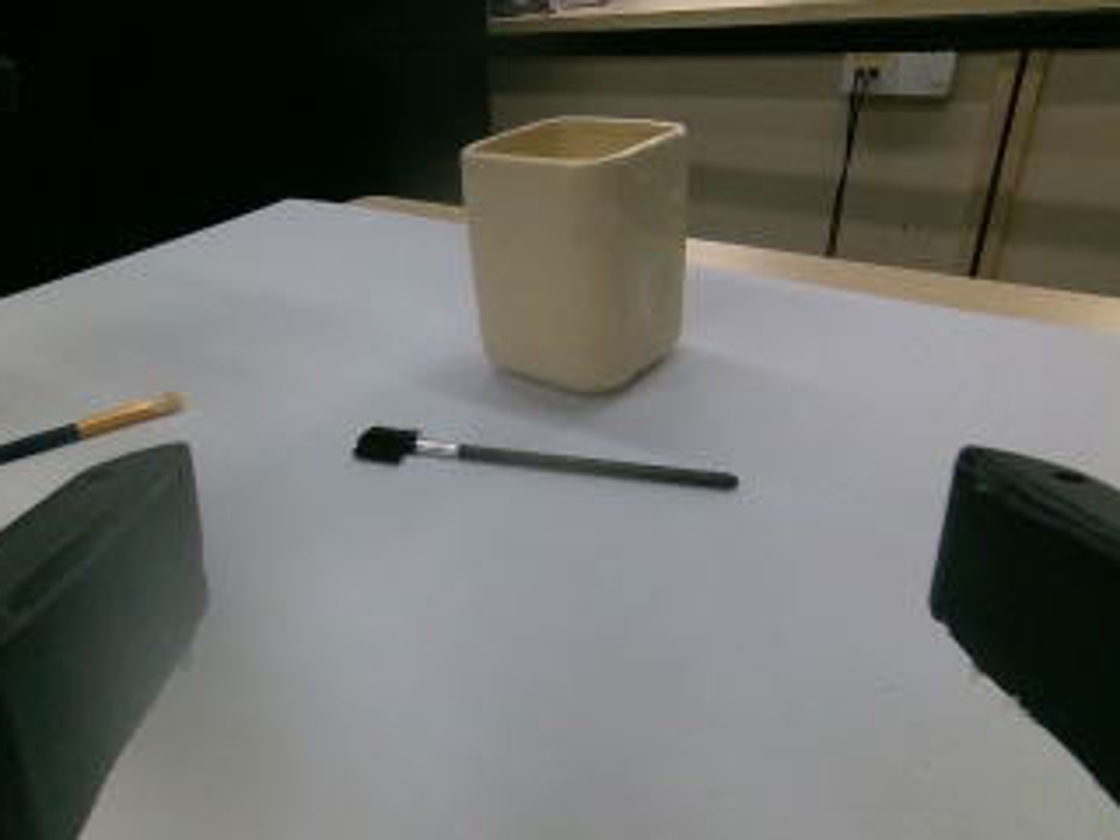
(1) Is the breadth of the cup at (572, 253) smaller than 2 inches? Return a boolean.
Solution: False
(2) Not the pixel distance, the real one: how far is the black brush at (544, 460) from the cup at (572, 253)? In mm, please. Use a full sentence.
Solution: A straight line from the black brush at (544, 460) to the cup at (572, 253) would be 87 millimetres long.
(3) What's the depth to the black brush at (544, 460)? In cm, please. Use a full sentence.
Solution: The range from the camera to the black brush at (544, 460) is 31.4 centimetres.
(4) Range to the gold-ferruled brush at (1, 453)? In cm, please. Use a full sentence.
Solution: From the lens, the gold-ferruled brush at (1, 453) is about 36.0 centimetres away.
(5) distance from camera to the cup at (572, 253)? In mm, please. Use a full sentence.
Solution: From where the picture was taken, the cup at (572, 253) is about 316 millimetres away.
